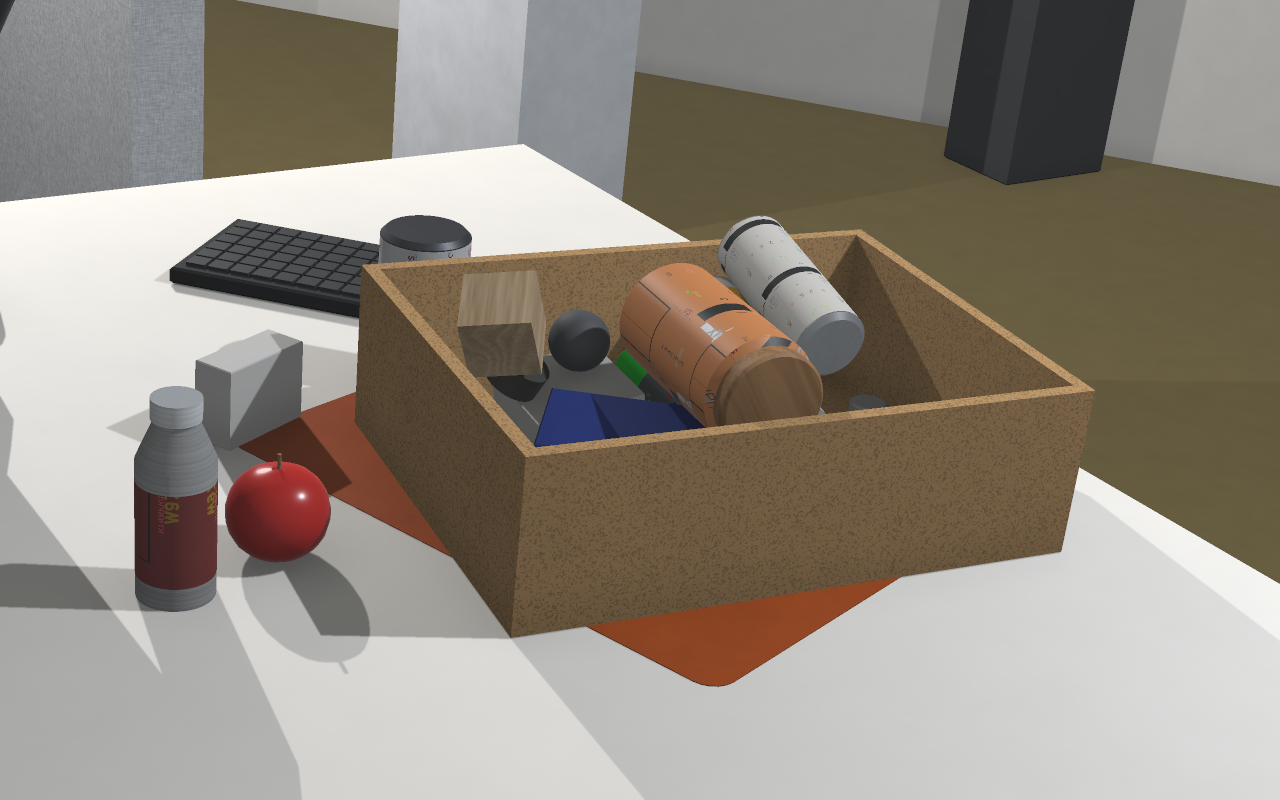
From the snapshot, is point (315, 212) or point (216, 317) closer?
point (216, 317)

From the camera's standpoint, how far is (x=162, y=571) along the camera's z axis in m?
1.183

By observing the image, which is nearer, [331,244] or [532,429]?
[532,429]

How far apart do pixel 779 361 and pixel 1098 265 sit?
282.6cm

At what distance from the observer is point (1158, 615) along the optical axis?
1.307 metres

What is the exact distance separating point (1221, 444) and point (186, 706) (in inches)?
95.58

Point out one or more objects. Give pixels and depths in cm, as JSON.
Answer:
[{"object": "can", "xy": [790, 292], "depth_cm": 139.3}, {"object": "block", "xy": [502, 323], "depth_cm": 131.0}]

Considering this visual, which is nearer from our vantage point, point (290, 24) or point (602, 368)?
point (602, 368)

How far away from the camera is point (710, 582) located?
1252 millimetres

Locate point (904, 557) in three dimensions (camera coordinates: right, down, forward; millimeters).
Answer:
(171, 102, 1313)

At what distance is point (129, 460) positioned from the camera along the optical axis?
1.361 m

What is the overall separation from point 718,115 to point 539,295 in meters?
3.319

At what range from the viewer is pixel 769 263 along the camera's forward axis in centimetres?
141.8

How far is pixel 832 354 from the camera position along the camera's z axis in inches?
54.59

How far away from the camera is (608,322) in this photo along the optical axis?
1.489 metres

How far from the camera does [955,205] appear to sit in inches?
165.03

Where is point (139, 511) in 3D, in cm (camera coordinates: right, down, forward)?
(-28.9, 6.4, 117.5)

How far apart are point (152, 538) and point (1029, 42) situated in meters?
3.336
